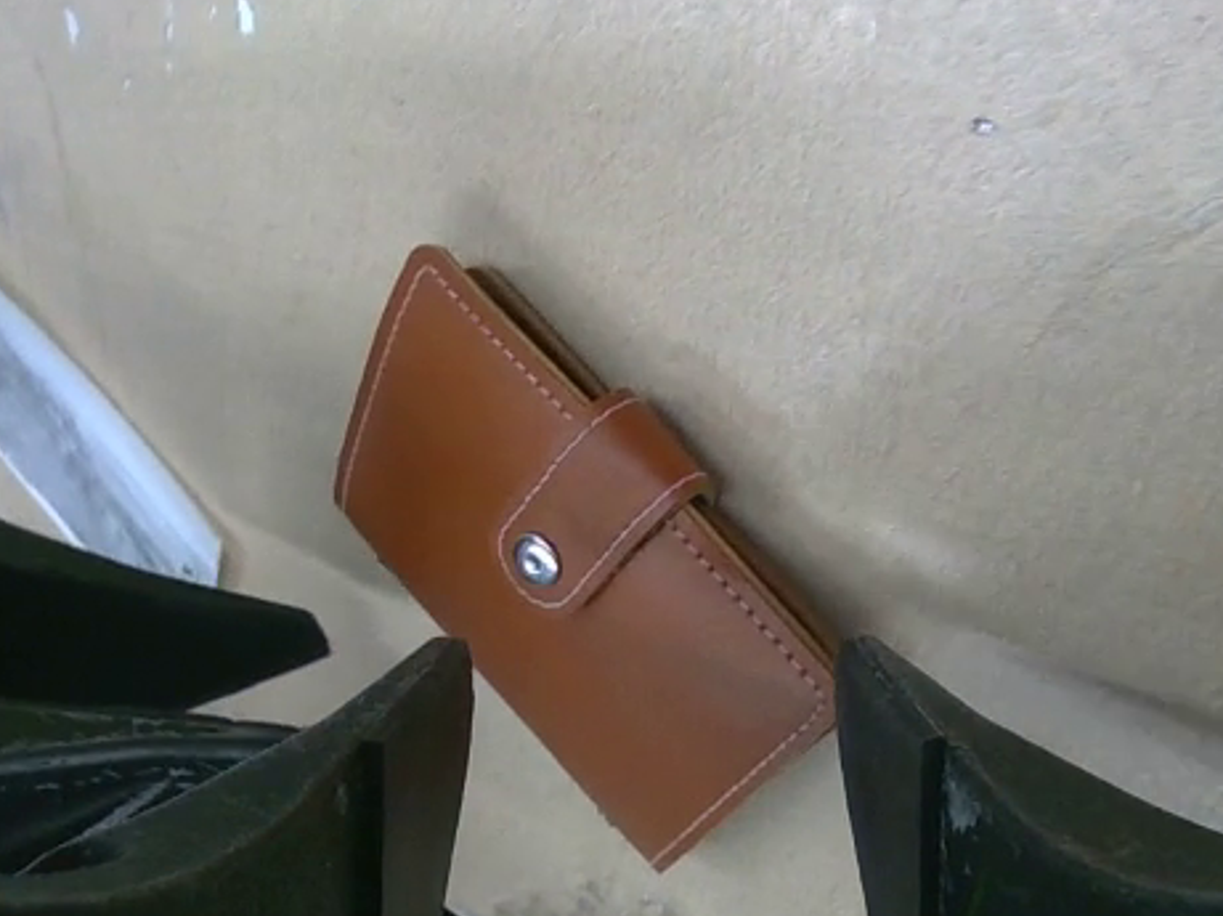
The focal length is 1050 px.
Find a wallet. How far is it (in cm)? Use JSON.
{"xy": [531, 503], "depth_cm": 17.4}
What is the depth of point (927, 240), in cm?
13.7
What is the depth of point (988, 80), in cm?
12.5
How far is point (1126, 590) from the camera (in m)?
0.139
